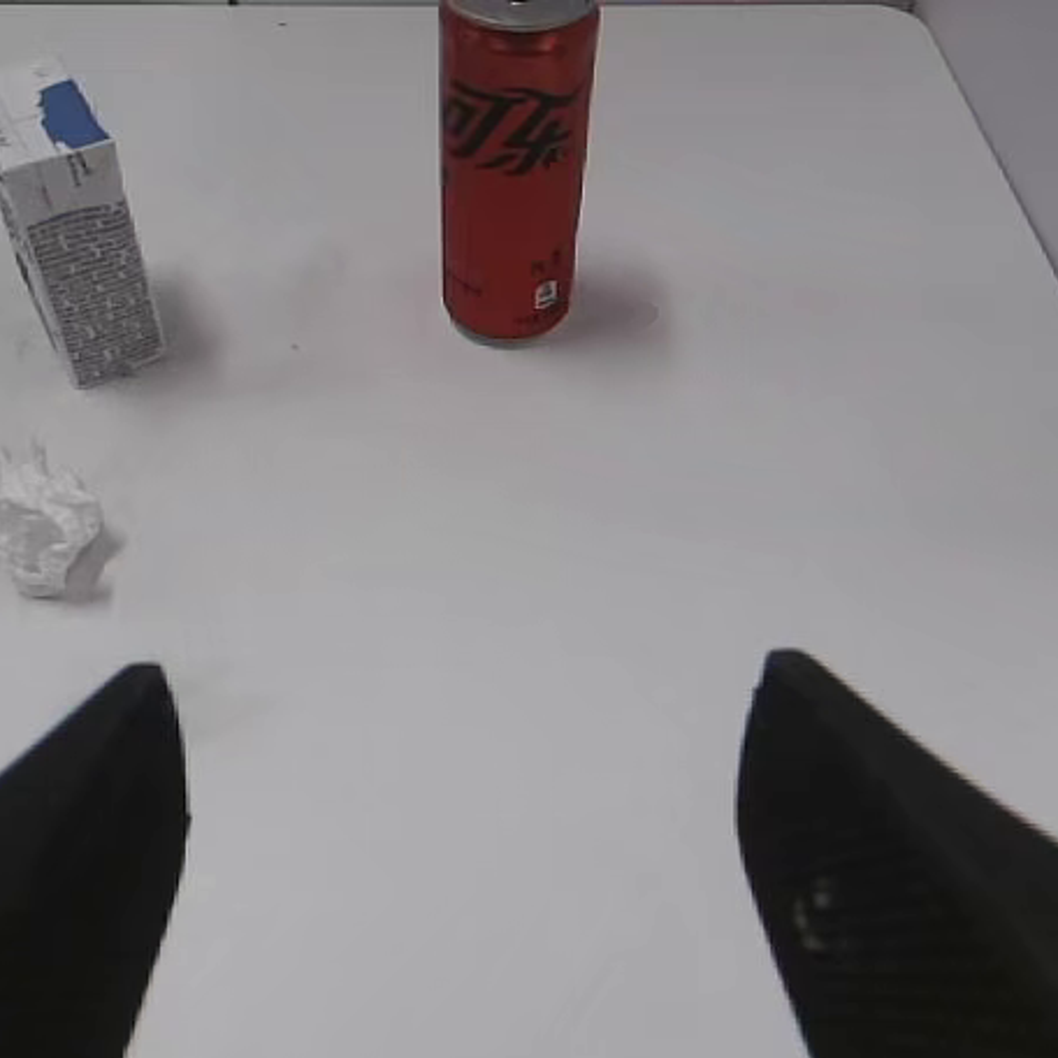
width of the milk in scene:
1.8 inches
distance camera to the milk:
15.9 inches
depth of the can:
16.1 inches
